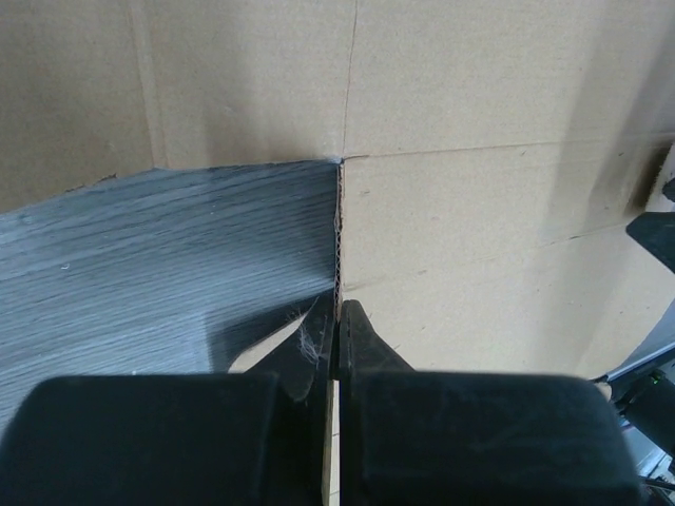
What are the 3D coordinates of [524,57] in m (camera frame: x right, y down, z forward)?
(0.074, -0.079, 0.163)

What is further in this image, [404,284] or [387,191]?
[404,284]

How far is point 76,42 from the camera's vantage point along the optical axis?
10.2 centimetres

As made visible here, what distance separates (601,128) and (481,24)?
0.101 meters

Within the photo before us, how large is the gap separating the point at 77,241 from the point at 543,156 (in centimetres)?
19.8

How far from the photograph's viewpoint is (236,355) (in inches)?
7.11

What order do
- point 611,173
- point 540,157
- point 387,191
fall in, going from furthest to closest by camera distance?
point 611,173
point 540,157
point 387,191

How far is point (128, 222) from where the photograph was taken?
131mm

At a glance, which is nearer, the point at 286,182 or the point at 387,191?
the point at 286,182

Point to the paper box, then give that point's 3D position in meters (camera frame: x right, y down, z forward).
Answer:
(475,211), at (0.065, -0.021, 0.197)

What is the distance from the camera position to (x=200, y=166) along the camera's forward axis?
0.131m

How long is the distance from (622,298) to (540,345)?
8.6 centimetres

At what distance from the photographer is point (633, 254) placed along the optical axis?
293 mm

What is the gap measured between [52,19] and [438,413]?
122mm

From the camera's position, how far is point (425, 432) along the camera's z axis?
0.032 m

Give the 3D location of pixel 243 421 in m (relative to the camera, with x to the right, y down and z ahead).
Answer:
(-0.008, 0.013, 0.032)

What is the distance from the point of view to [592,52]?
0.578 feet

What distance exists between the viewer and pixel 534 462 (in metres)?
0.030
